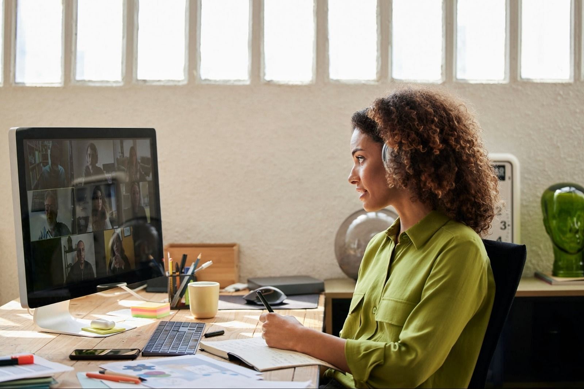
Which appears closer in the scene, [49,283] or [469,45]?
[49,283]

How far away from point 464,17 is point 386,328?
79.3 inches

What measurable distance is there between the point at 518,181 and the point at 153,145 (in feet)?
5.58

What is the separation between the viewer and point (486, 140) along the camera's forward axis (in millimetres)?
2922

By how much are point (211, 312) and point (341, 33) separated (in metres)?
1.61

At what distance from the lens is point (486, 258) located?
143 cm

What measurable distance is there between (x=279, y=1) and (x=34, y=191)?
1714mm

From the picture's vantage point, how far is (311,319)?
2031 mm

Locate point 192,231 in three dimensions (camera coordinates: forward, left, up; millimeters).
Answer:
(2893, 485, -181)

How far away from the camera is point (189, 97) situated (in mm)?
2879

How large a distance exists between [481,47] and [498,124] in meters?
0.40

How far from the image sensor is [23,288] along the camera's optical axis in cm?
159

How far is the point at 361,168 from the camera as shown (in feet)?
5.60

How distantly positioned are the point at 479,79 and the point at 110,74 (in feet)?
6.01

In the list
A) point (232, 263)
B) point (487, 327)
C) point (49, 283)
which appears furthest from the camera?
point (232, 263)

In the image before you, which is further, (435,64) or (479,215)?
(435,64)

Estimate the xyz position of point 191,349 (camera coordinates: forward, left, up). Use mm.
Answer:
(1545, 262, -405)

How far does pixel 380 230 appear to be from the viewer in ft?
8.60

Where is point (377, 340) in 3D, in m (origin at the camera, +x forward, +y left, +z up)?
(1.51, -0.22, -0.37)

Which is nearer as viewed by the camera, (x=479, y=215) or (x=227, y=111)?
(x=479, y=215)

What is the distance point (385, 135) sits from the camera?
1.54 m

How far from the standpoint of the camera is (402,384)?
1319 mm

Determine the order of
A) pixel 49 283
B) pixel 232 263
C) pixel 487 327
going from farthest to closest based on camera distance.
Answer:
pixel 232 263, pixel 49 283, pixel 487 327
